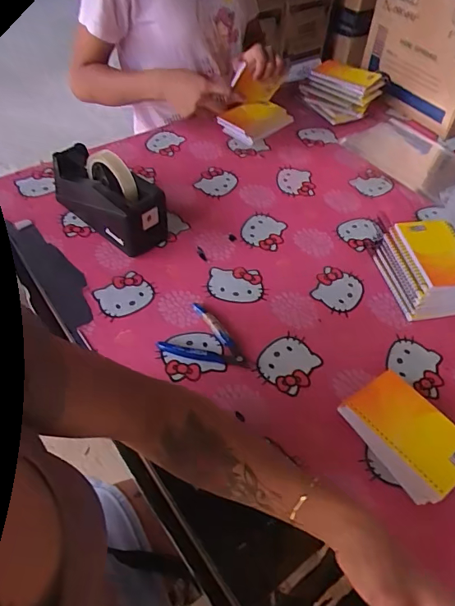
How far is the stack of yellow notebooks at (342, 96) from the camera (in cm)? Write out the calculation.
Opposite edges: (375, 71), (332, 125)
True size ≈ 14.8 cm
Size in pixels = sqrt((375 - 332)^2 + (125 - 71)^2) = 69 px
Focal length ≈ 460 px
Depth = focal length * true size / size in pixels = 460 * 14.8 / 69 = 98.7 cm
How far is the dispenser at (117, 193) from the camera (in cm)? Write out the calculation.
Opposite edges: (53, 153), (167, 240)
True size ≈ 22.2 cm
Size in pixels = sqrt((167 - 53)^2 + (240 - 153)^2) = 143 px
Depth = focal length * true size / size in pixels = 460 * 22.2 / 143 = 71.4 cm
